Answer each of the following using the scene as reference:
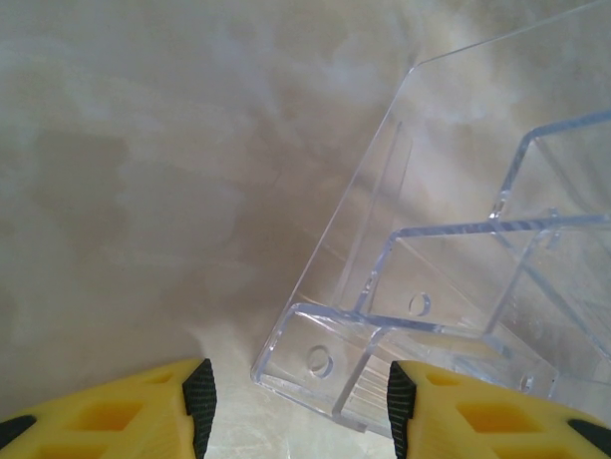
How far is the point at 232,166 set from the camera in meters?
0.09

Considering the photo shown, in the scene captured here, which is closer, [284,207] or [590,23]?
[284,207]

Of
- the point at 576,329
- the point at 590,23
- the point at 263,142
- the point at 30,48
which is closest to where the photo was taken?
the point at 30,48

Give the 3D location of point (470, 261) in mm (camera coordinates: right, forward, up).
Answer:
(61, 146, -12)

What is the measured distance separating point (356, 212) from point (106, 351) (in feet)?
0.24

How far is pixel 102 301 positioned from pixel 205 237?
0.03 metres

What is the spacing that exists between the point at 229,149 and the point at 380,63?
5.3 centimetres

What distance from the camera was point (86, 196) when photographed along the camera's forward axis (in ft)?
0.25

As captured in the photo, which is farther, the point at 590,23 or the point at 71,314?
the point at 590,23

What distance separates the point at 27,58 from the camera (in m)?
0.07

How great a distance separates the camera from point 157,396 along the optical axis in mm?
69

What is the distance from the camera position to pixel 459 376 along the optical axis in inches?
3.14

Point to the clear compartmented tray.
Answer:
(462, 241)

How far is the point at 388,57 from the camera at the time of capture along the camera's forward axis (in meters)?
0.12

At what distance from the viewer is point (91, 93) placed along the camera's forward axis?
0.246 ft

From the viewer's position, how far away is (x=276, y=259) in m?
0.10

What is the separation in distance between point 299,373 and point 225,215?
49mm

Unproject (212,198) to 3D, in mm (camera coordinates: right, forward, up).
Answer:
(-21, 90, 7)
